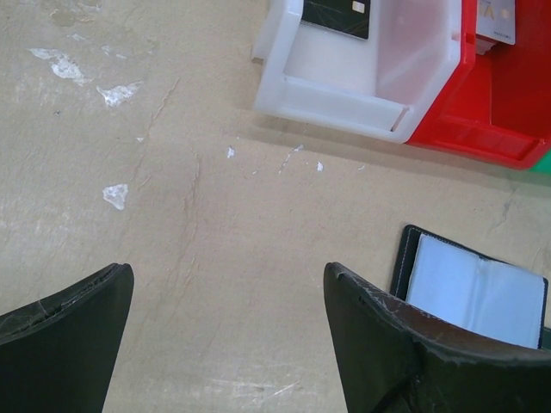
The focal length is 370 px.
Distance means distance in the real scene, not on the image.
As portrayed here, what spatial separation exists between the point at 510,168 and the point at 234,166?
26.2 cm

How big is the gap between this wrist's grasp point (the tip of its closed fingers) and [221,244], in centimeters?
11.2

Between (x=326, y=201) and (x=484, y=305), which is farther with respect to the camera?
(x=484, y=305)

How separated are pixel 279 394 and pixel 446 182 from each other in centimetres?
22.2

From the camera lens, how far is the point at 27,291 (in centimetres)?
21.3

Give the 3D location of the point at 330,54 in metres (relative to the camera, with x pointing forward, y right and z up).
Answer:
(0.303, 0.043, 0.122)

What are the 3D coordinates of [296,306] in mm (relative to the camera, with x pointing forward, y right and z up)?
(271, 15, -73)

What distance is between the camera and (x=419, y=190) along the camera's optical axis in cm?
32.0

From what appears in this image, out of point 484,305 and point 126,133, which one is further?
point 484,305

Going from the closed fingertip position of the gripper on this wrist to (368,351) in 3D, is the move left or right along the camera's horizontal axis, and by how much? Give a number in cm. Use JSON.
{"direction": "right", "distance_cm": 4.4}

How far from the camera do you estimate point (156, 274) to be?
0.787 feet

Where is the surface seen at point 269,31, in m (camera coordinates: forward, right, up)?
(0.235, -0.004, 0.111)

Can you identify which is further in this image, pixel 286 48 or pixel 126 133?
pixel 126 133

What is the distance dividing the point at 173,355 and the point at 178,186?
0.113 meters

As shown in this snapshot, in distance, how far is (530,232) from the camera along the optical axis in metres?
0.357

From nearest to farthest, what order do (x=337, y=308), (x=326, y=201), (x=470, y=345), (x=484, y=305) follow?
(x=470, y=345) < (x=337, y=308) < (x=326, y=201) < (x=484, y=305)

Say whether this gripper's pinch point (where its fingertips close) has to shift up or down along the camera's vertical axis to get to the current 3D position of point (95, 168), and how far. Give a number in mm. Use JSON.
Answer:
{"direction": "up", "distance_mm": 52}

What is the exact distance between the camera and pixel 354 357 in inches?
4.39

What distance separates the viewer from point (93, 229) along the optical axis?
0.230 metres

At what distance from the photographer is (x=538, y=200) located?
0.365 meters

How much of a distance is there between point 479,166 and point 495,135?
54mm

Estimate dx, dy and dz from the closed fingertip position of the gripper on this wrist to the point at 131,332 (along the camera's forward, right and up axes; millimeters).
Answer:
(84, -73, -55)

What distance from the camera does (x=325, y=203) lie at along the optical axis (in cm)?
28.9

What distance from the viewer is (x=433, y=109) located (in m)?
0.267

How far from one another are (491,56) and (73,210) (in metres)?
0.384

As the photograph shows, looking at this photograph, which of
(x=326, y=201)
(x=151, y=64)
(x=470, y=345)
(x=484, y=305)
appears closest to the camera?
(x=470, y=345)

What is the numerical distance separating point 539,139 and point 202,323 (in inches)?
11.51
